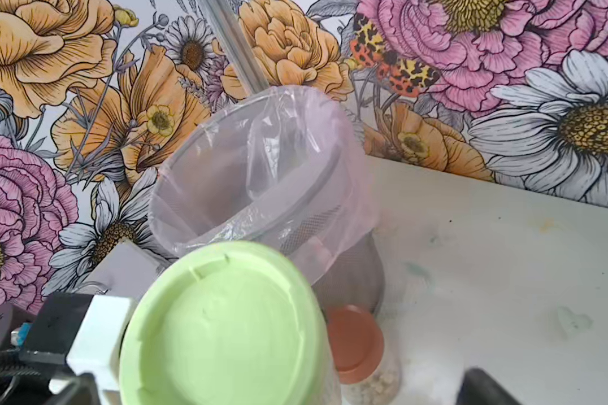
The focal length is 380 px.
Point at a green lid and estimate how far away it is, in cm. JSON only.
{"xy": [226, 348], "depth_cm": 15.1}
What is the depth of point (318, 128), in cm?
44.9
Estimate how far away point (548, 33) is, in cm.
43.4
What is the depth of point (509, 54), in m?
0.478
